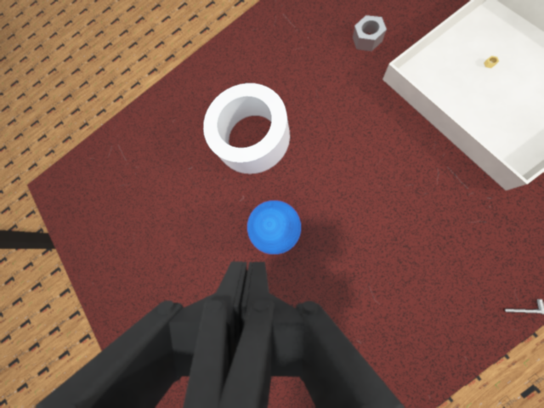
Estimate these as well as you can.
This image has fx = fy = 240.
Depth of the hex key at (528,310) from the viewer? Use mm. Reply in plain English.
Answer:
The hex key at (528,310) is at a depth of 261 mm.
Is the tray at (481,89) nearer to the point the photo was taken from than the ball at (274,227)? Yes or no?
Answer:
no
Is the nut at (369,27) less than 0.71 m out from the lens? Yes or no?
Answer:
yes
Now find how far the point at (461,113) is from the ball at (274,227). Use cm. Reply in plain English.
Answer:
distance from the ball at (274,227) to the point at (461,113) is roughly 29.4 cm
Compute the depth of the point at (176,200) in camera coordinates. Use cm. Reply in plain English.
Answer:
The depth of the point at (176,200) is 36.1 cm.
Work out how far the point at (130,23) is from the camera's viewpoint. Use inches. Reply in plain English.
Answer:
The point at (130,23) has a depth from the camera of 68.8 in.
